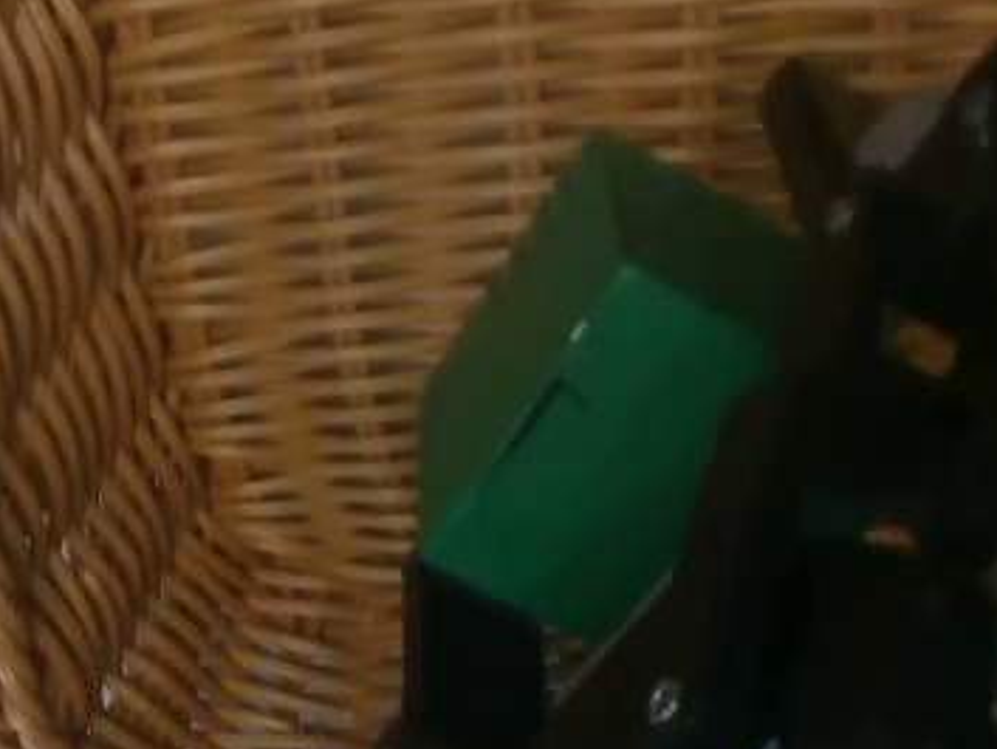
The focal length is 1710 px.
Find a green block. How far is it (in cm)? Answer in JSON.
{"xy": [591, 428], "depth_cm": 21.8}
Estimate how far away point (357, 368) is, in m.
0.276
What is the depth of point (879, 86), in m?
0.247
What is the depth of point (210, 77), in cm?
25.2
